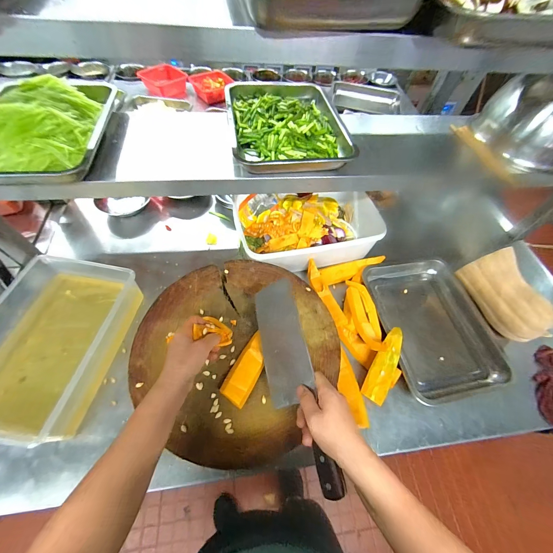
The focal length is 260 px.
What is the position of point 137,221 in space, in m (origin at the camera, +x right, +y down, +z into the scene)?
(-0.448, -0.178, 0.839)

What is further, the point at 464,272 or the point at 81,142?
the point at 464,272

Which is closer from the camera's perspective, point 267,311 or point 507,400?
point 267,311

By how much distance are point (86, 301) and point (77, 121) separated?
1.286 ft

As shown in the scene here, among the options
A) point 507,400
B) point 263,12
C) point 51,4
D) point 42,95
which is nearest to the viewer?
point 263,12

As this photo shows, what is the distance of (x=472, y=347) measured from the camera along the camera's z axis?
0.668 meters

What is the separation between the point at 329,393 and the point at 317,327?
194 mm

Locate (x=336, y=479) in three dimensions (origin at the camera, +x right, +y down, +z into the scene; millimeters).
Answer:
(78, 262, 337)

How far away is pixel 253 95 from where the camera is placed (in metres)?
0.722

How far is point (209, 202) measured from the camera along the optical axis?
87.6cm

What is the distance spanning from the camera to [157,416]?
0.330 meters

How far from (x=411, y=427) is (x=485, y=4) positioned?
2.355ft

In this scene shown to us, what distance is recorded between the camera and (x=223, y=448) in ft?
1.397

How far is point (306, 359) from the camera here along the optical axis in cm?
41.4

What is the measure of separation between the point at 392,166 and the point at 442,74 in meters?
0.991

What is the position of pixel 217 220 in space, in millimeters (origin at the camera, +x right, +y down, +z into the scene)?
(-193, -183, 848)

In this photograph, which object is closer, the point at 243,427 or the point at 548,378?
the point at 243,427

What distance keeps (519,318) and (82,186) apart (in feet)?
3.839

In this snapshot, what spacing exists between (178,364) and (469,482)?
1.656m

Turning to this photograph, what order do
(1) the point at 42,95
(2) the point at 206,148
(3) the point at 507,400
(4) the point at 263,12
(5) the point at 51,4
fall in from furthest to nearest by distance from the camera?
(2) the point at 206,148 → (3) the point at 507,400 → (1) the point at 42,95 → (5) the point at 51,4 → (4) the point at 263,12

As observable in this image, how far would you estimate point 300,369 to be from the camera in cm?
41.4

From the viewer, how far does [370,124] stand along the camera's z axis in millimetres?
1217

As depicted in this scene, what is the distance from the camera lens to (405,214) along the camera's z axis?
0.929 m
